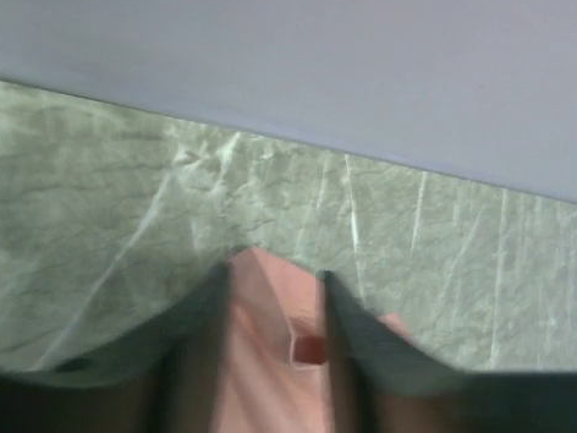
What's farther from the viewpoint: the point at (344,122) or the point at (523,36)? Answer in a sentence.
That would be the point at (344,122).
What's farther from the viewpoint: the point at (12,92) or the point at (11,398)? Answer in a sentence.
That would be the point at (12,92).
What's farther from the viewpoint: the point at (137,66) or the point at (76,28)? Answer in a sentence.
That would be the point at (137,66).
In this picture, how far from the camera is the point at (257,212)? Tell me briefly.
Looks like 249mm.
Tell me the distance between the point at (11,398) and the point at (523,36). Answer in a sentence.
The distance is about 178mm.
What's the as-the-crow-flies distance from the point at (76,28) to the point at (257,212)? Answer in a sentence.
The distance is about 126mm.
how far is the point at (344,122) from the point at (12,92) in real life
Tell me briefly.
approx 155mm
